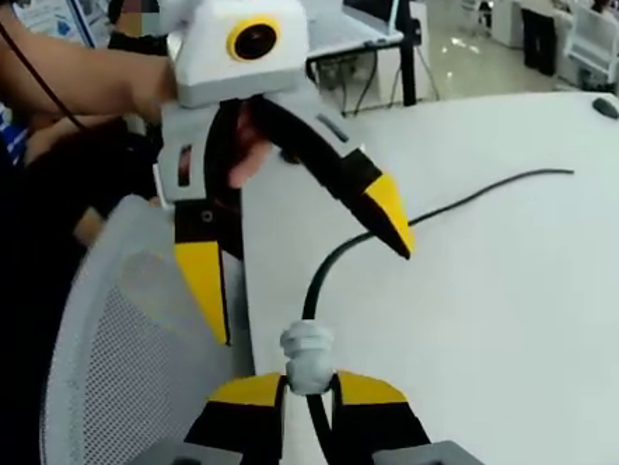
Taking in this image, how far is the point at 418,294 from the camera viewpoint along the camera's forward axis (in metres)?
0.291

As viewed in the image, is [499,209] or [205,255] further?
[499,209]

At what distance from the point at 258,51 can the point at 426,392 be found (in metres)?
0.289

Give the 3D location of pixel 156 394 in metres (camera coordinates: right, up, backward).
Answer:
(-0.135, -0.145, -0.209)

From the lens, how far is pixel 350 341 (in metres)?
0.275

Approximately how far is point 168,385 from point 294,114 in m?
0.249

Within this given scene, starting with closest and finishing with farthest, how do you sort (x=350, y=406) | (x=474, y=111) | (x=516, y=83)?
(x=350, y=406) < (x=474, y=111) < (x=516, y=83)

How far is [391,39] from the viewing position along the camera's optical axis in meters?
0.414

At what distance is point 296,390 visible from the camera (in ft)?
0.362

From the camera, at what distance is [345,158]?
0.166 m

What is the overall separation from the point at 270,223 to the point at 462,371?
0.293 meters

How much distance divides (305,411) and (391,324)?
11.8 cm

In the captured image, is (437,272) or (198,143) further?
(437,272)

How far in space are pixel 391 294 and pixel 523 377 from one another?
171 mm

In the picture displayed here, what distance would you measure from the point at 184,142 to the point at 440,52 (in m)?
3.520

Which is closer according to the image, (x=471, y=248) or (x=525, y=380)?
(x=525, y=380)

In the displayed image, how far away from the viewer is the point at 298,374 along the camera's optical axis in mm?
111

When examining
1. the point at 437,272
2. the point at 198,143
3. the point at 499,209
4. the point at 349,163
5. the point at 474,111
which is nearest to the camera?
the point at 198,143

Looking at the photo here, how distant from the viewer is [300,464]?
0.670ft

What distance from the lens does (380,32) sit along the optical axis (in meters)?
0.430

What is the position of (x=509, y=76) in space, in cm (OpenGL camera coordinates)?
(199.3, 152.8, -213.5)

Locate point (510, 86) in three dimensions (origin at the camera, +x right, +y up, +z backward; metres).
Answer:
(1.867, 1.334, -2.019)

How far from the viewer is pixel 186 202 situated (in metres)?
0.144
